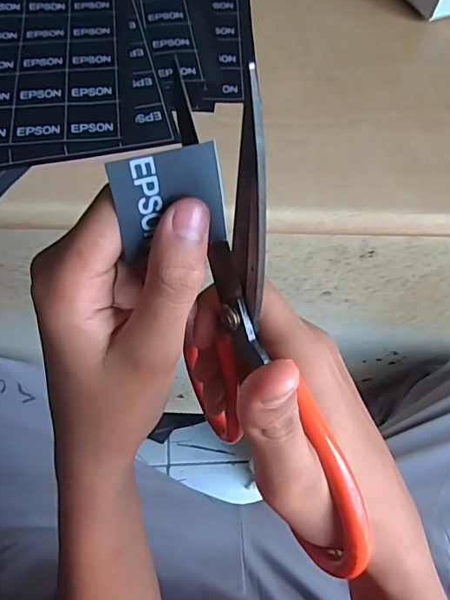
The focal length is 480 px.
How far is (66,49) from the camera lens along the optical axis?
0.407 meters

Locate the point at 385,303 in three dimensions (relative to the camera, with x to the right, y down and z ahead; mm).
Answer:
(163, 3, 499)

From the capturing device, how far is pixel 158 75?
0.400 m

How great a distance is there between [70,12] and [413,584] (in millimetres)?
493

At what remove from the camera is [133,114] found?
375mm

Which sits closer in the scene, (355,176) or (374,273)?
(355,176)

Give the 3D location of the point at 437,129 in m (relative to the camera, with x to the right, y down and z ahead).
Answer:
(0.168, -0.135, 0.390)

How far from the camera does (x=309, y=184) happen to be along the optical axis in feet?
1.152

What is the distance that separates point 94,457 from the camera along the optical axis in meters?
0.204

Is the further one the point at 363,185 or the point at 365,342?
the point at 365,342

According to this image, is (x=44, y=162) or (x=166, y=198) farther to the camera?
(x=44, y=162)

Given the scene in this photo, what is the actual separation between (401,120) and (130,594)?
1.268ft

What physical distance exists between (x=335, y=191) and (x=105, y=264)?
226 millimetres

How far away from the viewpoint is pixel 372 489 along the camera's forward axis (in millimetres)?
198

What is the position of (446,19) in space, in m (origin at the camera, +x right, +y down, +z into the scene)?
(0.204, -0.259, 0.457)

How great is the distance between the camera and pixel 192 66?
0.406 m

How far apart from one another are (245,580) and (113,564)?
0.205 m

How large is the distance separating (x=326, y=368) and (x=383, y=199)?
19.4 centimetres

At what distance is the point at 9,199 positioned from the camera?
331 mm

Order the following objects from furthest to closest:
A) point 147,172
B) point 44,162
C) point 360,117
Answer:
point 360,117
point 44,162
point 147,172

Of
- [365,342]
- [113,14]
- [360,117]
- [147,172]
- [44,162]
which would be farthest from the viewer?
[365,342]

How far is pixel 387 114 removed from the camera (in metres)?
0.396

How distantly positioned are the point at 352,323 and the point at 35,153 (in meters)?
0.365
